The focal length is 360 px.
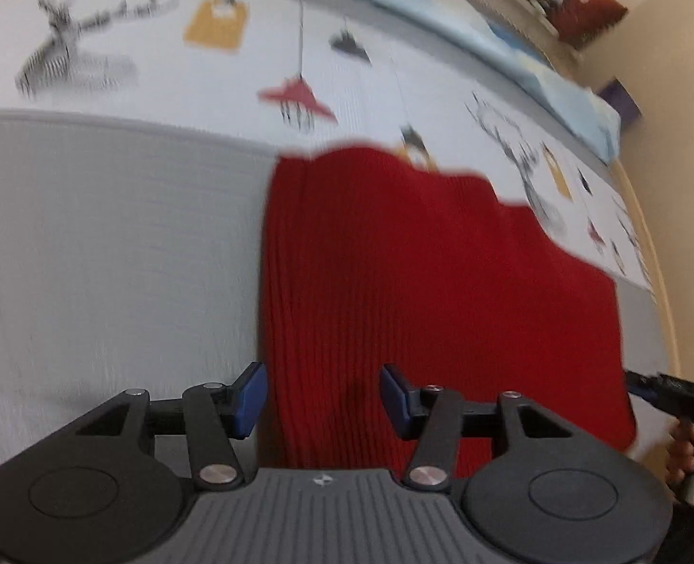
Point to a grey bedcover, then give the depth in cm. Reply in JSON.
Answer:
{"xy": [96, 261], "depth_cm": 17.9}

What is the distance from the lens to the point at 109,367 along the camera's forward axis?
0.543ft

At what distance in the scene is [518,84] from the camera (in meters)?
0.672

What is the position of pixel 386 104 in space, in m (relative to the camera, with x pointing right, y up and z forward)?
(0.048, 0.205, 0.375)

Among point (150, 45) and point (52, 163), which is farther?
point (150, 45)

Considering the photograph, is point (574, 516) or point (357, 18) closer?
point (574, 516)

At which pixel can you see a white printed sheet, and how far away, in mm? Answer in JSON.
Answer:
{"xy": [221, 84], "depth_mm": 269}

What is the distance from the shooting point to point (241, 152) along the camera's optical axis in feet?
0.841

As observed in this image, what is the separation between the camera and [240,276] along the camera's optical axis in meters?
0.224

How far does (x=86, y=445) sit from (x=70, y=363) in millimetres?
141

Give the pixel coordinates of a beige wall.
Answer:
[671, 60]

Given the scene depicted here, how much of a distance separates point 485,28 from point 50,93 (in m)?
0.927

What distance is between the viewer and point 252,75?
0.954ft

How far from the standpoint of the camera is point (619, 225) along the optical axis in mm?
734

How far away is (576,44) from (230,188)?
168.5 cm

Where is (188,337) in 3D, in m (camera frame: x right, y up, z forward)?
(-0.094, -0.033, 0.195)

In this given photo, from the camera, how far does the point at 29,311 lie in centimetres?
14.7

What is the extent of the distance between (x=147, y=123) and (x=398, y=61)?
368 mm

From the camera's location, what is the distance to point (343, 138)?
317 millimetres

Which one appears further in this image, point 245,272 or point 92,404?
point 245,272
